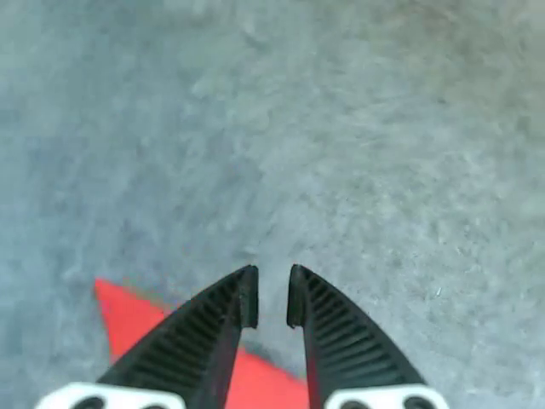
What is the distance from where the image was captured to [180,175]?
15.4 cm

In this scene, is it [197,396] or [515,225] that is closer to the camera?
[197,396]

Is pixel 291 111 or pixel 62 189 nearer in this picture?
pixel 62 189

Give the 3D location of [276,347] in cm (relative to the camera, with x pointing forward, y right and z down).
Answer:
(14.9, -0.2, 5.5)

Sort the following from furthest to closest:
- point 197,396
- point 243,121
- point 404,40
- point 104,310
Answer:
point 404,40
point 243,121
point 104,310
point 197,396

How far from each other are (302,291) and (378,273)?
0.194 ft

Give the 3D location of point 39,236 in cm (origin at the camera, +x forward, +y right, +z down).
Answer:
(14.1, -8.8, 1.2)

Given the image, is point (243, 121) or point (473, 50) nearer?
point (243, 121)

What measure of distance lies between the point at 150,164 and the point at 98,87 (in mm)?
37

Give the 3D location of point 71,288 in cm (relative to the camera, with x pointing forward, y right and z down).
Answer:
(14.0, -7.6, 3.0)

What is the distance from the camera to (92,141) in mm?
150

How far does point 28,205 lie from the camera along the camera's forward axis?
14.2cm

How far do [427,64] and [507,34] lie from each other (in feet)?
0.171

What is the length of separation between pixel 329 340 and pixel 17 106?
5.63 inches

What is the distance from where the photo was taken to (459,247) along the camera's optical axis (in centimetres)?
17.0

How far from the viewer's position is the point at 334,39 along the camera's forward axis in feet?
0.583

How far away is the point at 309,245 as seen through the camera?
159mm

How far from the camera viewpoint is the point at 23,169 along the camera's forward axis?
0.143 metres

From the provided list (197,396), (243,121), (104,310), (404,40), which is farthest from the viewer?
(404,40)

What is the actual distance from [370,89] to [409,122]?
0.024 meters

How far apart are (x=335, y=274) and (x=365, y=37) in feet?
0.363

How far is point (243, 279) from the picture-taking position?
114 millimetres

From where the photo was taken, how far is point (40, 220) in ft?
0.465
